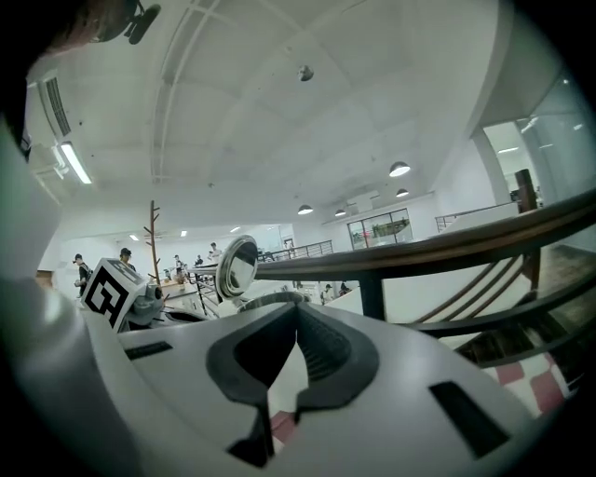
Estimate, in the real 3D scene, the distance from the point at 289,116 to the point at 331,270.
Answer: 3.2 m
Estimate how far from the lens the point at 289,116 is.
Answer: 2.4 m
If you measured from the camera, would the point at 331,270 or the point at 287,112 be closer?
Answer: the point at 331,270
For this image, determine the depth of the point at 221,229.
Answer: 5.2 m
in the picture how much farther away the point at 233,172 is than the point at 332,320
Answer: 3.6 m
